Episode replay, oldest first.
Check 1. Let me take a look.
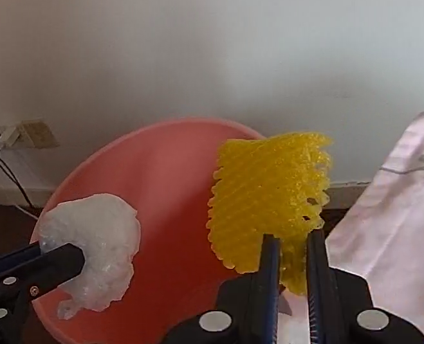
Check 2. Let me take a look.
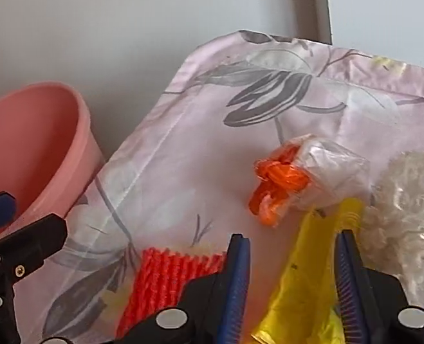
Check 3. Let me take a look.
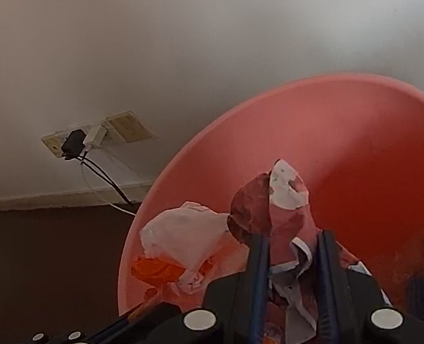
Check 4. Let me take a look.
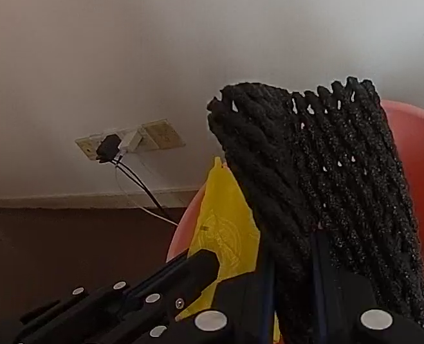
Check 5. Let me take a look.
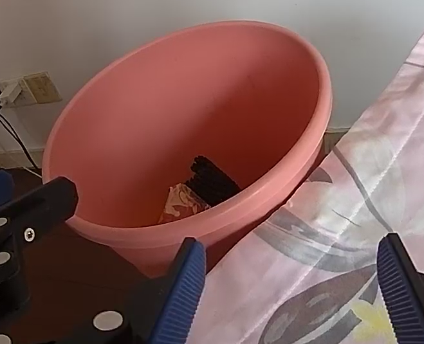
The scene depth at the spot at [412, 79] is 0.267 m.
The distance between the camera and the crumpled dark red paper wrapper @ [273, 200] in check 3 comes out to 0.130 m.
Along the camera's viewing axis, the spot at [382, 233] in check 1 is 0.249 m out.
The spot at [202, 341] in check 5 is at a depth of 0.188 m.
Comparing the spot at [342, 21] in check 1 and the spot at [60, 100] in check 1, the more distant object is the spot at [60, 100] in check 1.
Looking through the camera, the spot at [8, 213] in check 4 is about 2.197 m away.
